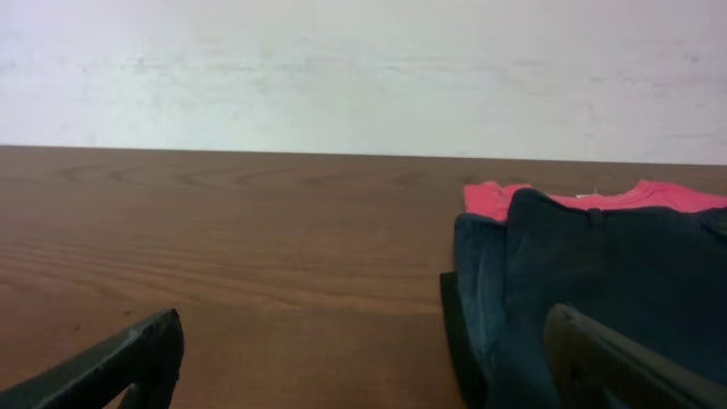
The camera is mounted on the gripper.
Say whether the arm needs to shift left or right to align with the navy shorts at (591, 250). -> Right!
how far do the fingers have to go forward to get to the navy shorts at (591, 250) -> 223 millimeters in the pointing direction.
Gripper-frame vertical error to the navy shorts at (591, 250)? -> Go 111 millimeters down.
